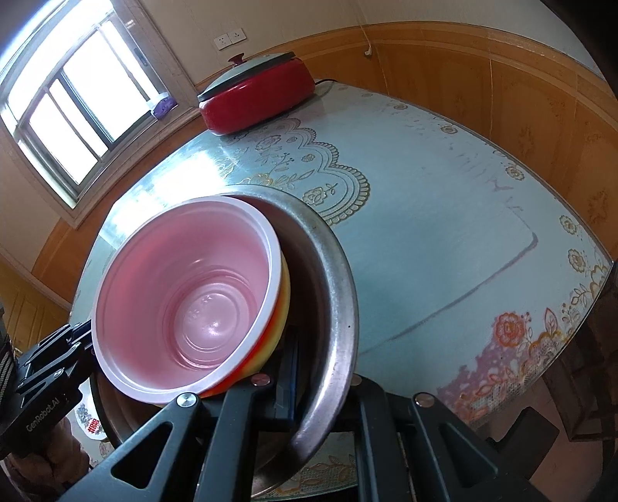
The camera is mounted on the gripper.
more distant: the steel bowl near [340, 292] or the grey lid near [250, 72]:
The grey lid.
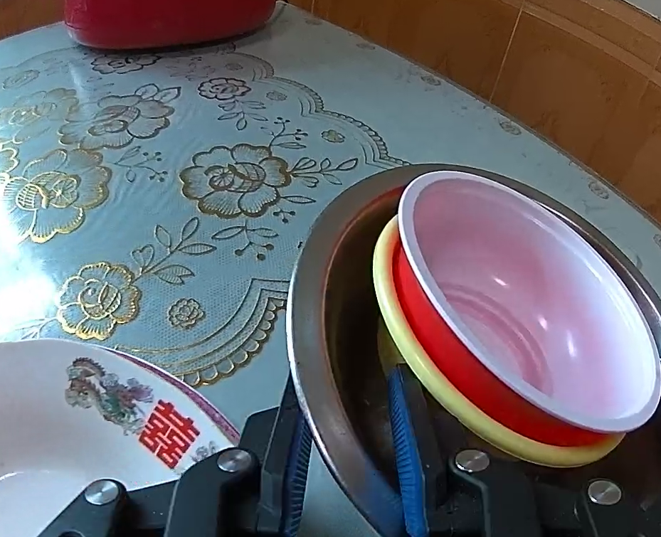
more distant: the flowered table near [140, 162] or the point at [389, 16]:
The point at [389, 16].
